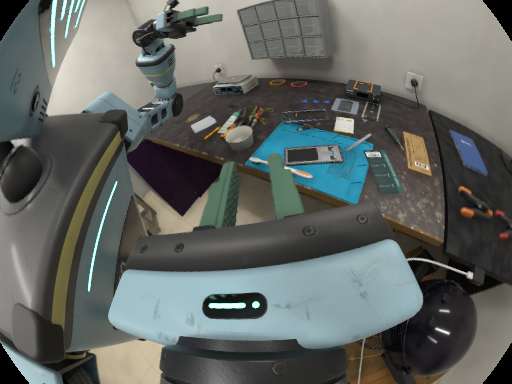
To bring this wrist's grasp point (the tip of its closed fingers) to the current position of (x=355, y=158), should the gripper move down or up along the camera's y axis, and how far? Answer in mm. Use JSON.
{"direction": "up", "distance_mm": 72}

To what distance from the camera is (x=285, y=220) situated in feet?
0.21

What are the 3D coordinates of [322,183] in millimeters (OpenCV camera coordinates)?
(162, -21, 414)

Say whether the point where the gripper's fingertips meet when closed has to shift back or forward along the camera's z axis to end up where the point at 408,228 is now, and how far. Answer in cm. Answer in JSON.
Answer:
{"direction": "forward", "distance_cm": 13.9}

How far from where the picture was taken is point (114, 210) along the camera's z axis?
222 millimetres

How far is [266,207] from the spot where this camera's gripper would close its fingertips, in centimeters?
120.9

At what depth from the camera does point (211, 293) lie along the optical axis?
4.7 cm

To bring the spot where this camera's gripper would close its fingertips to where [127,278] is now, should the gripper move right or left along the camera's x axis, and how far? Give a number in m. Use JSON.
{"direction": "left", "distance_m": 0.051}

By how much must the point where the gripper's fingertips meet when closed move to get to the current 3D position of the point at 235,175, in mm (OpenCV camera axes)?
(-14, 8, -12)

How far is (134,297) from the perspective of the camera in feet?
0.15

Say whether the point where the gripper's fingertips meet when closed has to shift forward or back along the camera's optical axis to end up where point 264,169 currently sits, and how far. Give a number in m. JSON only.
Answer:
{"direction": "forward", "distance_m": 0.336}

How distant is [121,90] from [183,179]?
3.769ft

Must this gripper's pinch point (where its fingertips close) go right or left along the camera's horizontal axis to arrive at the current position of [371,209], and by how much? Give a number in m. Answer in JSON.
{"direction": "right", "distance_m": 0.047}

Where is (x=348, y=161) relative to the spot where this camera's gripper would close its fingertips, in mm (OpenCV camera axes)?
(253, -62, 284)

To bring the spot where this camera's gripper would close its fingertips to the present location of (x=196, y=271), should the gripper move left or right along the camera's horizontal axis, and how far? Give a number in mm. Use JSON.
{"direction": "left", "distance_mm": 19}

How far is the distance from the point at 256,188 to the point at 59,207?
140.3 cm

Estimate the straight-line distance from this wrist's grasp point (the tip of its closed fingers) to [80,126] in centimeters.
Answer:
27.2

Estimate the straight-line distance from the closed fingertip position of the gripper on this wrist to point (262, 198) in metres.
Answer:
1.26

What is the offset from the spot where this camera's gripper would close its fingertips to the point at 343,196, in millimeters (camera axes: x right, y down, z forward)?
(204, 31, 227)

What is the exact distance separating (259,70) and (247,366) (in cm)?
124.3
